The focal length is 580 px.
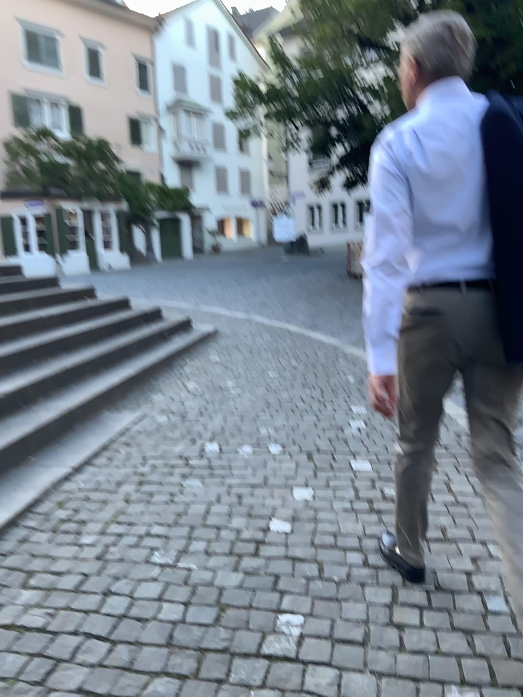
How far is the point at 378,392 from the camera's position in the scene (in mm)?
1471

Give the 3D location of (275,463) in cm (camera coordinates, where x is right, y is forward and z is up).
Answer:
(8, 318, -67)

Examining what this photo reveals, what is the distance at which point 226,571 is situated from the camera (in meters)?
2.16

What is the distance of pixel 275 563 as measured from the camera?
2215 millimetres

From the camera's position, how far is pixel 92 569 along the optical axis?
220cm

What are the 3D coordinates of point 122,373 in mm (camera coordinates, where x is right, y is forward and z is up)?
(-1109, 4691, -259)

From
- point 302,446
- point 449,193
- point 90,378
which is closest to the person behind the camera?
point 449,193

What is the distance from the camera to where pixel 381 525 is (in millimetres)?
2512

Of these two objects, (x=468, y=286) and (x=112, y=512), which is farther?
(x=112, y=512)

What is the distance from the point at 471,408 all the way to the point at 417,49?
1046 mm

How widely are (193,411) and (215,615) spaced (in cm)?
224

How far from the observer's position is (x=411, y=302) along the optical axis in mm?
1639

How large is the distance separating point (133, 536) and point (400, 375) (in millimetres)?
1392

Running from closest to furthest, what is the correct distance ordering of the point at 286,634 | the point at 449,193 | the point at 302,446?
the point at 449,193
the point at 286,634
the point at 302,446

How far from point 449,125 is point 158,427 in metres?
2.77

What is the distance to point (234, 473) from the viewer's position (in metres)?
3.06

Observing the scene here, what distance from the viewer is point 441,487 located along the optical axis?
281 cm

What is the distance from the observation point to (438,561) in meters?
2.22

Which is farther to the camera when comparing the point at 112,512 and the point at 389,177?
the point at 112,512

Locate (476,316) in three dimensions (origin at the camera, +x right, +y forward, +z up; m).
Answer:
(0.59, 1.58, 0.07)

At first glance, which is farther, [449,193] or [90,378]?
[90,378]

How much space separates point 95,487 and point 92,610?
3.27 feet

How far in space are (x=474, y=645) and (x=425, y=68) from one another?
5.61ft
